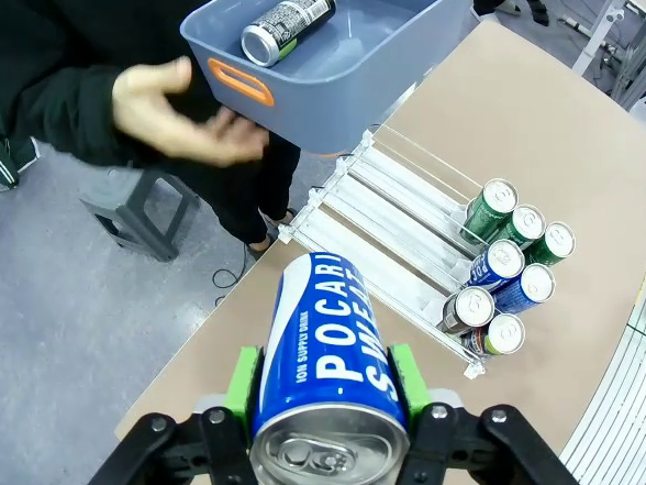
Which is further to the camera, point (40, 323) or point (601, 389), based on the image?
point (40, 323)

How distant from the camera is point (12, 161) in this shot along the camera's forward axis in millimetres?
1576

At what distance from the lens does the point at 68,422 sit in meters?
1.320

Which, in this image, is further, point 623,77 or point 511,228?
point 623,77

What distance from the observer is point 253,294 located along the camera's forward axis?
611 mm

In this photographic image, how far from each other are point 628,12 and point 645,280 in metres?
3.090

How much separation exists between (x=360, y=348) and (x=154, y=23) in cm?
48.8

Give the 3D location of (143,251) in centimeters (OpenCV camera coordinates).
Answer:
(-76.4, 3.8, 156.7)

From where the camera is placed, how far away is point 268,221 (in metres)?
1.461

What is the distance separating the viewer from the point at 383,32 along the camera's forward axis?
0.436 m

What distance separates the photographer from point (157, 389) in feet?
1.843

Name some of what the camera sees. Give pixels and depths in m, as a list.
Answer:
- blue can (321, 327): 0.143 m

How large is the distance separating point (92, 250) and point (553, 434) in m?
1.814

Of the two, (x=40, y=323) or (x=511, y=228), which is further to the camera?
(x=40, y=323)

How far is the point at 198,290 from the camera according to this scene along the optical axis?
152.7 centimetres

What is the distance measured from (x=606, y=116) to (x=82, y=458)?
2.131 meters

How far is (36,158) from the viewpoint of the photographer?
1.793m

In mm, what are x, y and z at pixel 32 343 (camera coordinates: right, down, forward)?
(-1347, 469, 1440)
